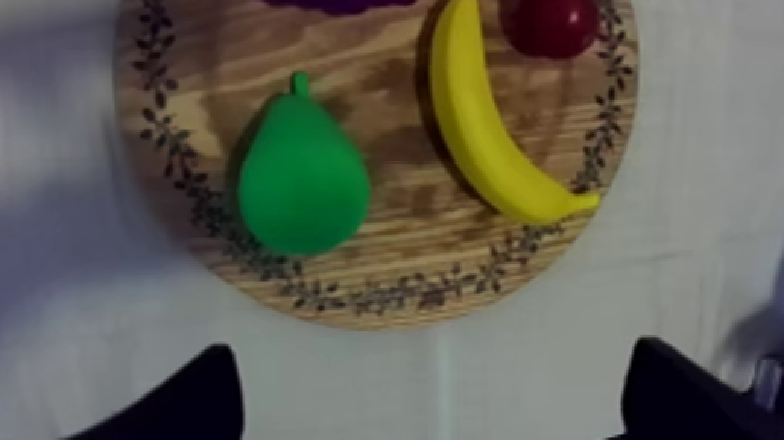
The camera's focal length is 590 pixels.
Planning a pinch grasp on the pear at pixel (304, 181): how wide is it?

70 millimetres

